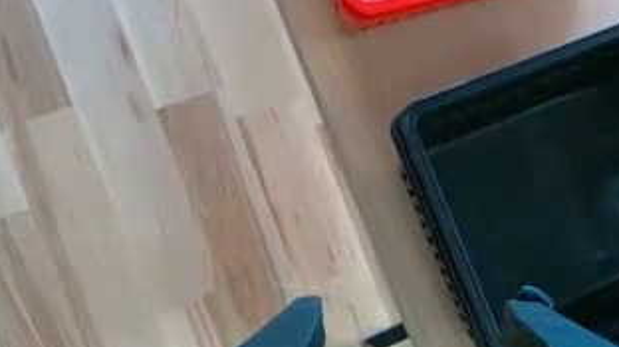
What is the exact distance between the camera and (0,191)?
393 millimetres

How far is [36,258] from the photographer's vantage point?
1.283 feet

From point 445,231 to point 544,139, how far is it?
0.092 metres

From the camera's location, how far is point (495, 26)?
0.291m

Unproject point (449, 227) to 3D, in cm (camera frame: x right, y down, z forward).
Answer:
(4.8, 1.8, 21.6)

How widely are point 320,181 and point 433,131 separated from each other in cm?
18.4

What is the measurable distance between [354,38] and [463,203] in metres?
0.085

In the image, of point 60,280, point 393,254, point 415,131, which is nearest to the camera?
point 415,131

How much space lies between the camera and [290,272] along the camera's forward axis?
414 mm

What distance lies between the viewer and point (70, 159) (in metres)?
0.401

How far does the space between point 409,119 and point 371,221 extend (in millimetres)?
70

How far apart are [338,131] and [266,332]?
0.193 metres

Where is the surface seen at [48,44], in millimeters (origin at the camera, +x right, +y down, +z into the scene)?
(-158, -78, 408)

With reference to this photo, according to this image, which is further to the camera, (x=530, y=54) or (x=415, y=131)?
(x=530, y=54)

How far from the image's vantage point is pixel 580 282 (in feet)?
0.904

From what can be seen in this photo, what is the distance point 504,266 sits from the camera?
272 mm

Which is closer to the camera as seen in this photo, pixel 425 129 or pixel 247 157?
pixel 425 129

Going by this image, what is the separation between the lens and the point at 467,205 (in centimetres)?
27.2

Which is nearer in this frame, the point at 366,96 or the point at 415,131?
the point at 415,131

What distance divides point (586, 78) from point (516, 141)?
1.55 inches

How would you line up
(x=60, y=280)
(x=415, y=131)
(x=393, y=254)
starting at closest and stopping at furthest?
(x=415, y=131), (x=393, y=254), (x=60, y=280)

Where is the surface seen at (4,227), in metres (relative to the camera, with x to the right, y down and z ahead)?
(-0.179, 0.032, 0.391)

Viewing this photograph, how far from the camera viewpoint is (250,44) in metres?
0.429
